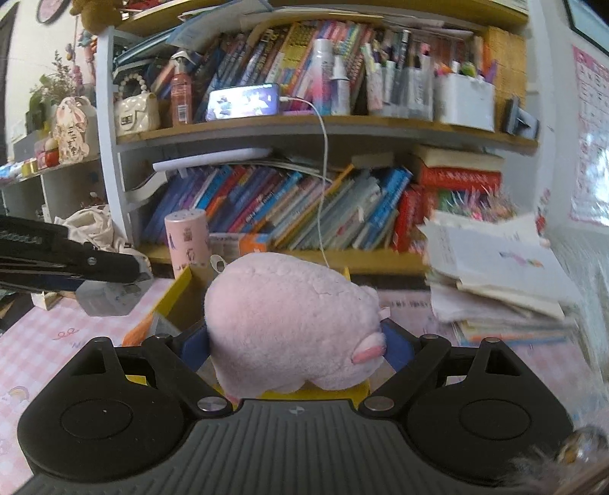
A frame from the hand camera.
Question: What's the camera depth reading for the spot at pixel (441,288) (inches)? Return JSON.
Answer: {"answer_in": 17}

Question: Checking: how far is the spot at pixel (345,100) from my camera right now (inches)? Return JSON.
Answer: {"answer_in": 18}

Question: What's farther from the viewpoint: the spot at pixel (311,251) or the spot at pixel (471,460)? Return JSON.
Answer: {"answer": "spot at pixel (311,251)"}

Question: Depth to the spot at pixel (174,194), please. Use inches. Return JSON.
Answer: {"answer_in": 25}

